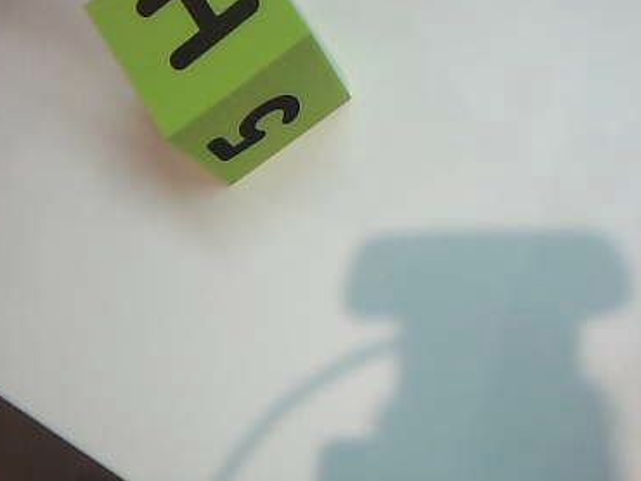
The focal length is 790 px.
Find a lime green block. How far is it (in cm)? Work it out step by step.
Position in the image: (219, 54)
Edges: (142, 100), (292, 0)
Apparent span = √((292 − 142)² + (100 − 0)²) = 180 px
Actual span ≈ 5.1 cm
Depth = focal length × actual span ÷ apparent span = 790 × 5.1 ÷ 180 = 22.4 cm
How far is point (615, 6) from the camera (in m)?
0.25
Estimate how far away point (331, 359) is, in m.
0.26
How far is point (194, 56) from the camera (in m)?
0.22
